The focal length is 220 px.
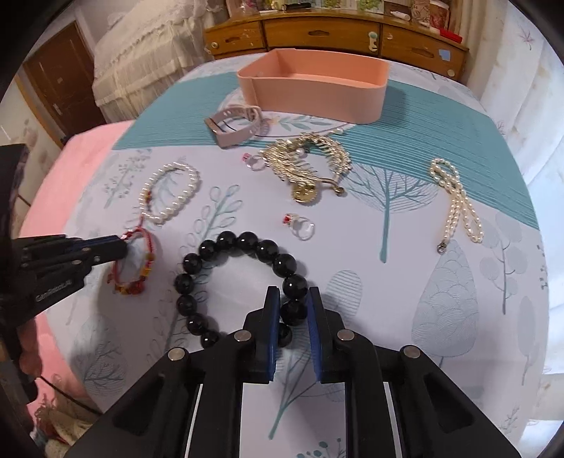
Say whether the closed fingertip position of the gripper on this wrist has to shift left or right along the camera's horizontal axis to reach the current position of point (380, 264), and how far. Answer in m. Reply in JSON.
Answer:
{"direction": "right", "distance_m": 0.072}

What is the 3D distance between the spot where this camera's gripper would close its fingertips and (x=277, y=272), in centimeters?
3.5

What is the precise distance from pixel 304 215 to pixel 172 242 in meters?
0.130

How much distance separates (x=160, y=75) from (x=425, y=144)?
6.056ft

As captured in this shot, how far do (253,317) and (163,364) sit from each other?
4.6cm

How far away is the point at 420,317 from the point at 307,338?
3.63 inches

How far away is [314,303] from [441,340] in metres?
0.127

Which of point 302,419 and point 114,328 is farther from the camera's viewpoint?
point 114,328

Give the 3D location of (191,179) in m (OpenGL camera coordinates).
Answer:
(-0.111, 0.070, -0.220)

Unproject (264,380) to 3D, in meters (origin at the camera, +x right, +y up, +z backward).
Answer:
(-0.009, -0.048, -0.063)

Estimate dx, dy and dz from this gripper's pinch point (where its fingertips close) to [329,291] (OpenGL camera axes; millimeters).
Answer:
(29, -2, -31)

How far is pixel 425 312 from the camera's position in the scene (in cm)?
14.4

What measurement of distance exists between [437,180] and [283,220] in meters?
0.172

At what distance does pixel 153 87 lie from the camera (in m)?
1.184

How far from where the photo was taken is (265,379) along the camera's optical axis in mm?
63

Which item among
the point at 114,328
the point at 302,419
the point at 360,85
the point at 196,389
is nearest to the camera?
the point at 196,389

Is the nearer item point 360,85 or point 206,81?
point 360,85

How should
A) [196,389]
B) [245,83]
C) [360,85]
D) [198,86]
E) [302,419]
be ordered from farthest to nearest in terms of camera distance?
[198,86] > [360,85] > [245,83] > [302,419] > [196,389]

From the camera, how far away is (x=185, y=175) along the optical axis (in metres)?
0.226

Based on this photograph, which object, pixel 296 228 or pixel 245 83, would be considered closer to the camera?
pixel 296 228

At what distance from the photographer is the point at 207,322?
15.8cm

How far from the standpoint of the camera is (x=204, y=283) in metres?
0.174

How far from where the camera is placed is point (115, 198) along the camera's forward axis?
241mm

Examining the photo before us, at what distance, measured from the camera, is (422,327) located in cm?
14.0

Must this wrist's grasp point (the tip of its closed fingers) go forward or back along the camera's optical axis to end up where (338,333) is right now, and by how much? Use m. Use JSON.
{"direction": "back", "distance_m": 0.053}

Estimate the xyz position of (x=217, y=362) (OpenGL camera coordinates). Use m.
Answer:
(-0.024, -0.040, -0.061)

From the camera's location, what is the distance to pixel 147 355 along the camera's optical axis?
153mm
